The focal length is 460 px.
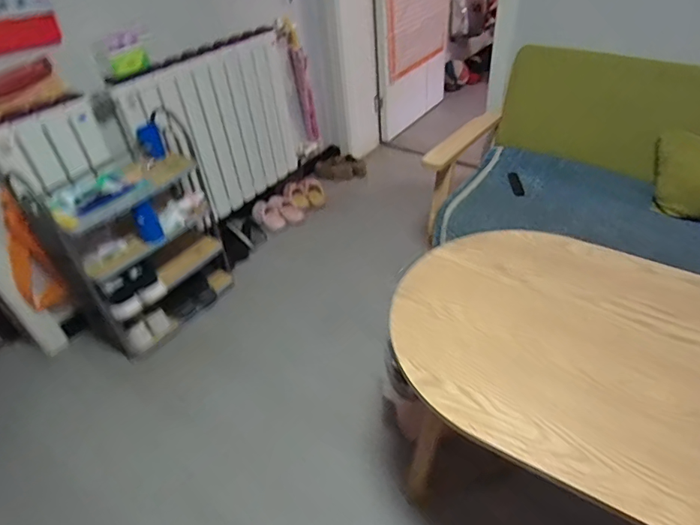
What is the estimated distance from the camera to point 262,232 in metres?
2.246

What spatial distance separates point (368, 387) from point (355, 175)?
4.401 ft

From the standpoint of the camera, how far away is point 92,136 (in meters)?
1.582

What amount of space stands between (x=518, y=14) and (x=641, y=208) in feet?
2.910

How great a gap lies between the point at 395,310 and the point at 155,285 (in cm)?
105.8

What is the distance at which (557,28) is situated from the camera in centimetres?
166.0

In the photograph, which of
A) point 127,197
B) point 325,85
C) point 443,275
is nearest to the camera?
point 443,275

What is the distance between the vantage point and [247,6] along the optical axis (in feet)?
6.998

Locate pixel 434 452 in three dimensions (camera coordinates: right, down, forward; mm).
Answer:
(217, 484, 1167)

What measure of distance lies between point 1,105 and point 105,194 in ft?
1.164

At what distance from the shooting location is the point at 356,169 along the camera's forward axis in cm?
252.1

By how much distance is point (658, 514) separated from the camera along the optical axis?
62.8cm

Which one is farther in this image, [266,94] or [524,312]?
[266,94]

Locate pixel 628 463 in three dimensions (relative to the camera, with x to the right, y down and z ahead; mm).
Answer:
(427, 308, 688)

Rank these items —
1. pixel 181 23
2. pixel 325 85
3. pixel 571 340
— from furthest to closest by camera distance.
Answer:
1. pixel 325 85
2. pixel 181 23
3. pixel 571 340

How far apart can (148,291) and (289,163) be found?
110.2cm

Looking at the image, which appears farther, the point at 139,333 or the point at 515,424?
the point at 139,333

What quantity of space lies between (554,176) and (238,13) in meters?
1.583

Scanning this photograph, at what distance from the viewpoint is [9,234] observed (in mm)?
1544

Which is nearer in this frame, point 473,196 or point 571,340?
point 571,340

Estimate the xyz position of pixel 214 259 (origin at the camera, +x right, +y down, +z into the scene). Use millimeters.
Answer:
(-561, -11, 1956)

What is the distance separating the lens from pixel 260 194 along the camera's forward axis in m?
2.361

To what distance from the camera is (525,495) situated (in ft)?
3.516
